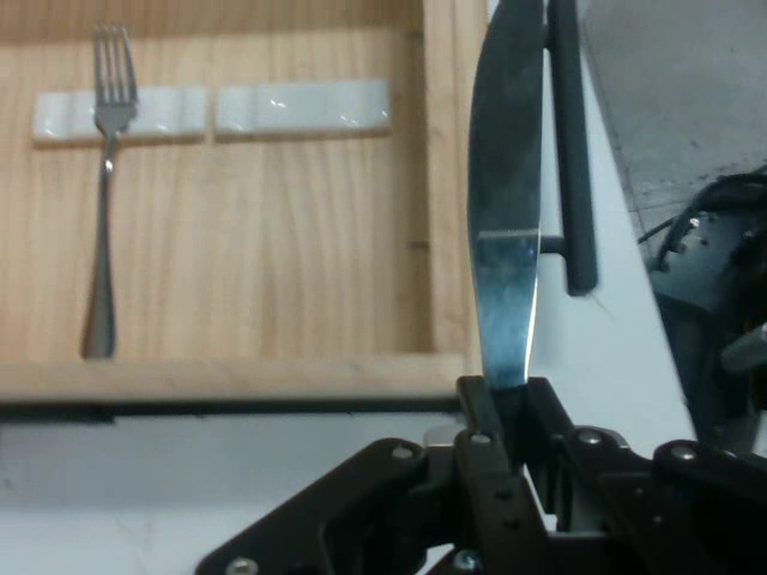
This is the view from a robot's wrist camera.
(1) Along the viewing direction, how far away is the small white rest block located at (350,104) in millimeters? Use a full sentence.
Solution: The z-distance from the camera to the small white rest block located at (350,104) is 457 millimetres.
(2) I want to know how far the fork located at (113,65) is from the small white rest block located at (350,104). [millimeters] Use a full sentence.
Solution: The distance from the fork located at (113,65) to the small white rest block located at (350,104) is 163 millimetres.
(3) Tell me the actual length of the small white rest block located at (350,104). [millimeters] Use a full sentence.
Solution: The longest visible dimension of the small white rest block located at (350,104) is 110 millimetres.
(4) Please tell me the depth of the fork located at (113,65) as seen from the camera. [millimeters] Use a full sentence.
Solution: The fork located at (113,65) is at a depth of 483 millimetres.
